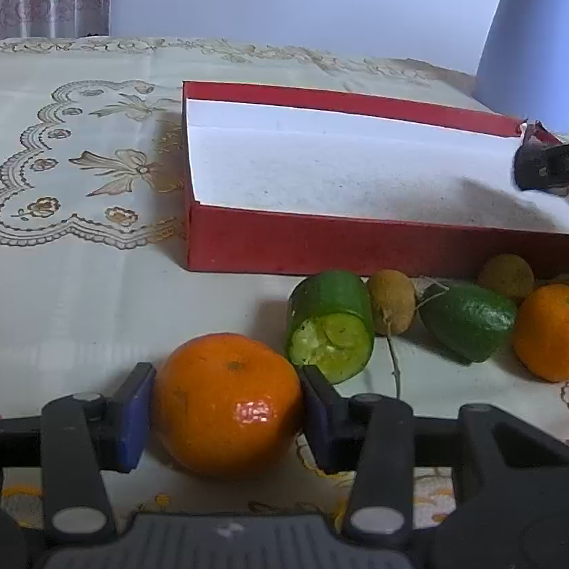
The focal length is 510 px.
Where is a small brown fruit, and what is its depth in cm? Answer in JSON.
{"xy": [391, 300], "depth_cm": 19.3}
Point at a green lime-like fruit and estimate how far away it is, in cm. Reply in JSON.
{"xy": [470, 321], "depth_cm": 18.2}
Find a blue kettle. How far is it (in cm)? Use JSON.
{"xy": [545, 37], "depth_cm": 48.2}
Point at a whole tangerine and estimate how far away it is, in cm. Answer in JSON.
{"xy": [227, 406], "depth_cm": 12.2}
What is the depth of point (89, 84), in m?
0.44
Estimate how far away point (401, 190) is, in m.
0.32
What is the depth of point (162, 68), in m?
0.50
